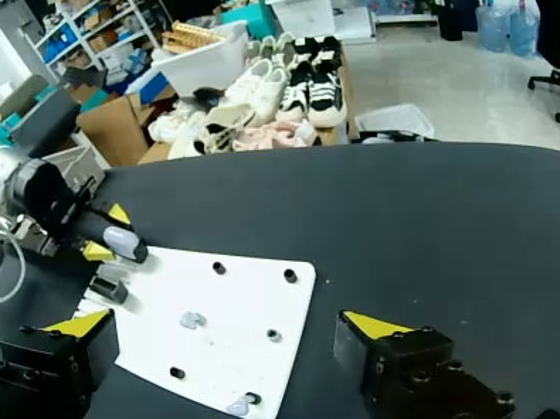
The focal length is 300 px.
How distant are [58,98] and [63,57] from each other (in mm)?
3509

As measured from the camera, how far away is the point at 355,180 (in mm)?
357

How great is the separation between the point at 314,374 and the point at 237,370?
68 millimetres

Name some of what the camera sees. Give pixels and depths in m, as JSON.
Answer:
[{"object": "board", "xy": [209, 324], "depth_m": 0.276}]

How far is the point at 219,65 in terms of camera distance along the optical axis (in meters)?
1.118

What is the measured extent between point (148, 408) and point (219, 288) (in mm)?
153

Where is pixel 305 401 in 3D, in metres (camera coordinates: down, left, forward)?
(0.160, -0.028, 0.214)

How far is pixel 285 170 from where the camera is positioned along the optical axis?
40.3cm

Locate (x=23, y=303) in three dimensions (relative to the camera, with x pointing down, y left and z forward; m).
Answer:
(0.178, 0.453, 0.372)

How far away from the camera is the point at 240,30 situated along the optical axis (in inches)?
43.46

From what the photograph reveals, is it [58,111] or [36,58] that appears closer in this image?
[58,111]

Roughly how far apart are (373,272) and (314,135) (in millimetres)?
522

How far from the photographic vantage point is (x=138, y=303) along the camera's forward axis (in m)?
0.312

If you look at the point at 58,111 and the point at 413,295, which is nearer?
the point at 413,295

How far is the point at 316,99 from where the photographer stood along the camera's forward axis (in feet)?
2.727

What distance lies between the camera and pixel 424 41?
2.148 m

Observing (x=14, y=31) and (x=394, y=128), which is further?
(x=14, y=31)

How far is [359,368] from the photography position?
0.093 m
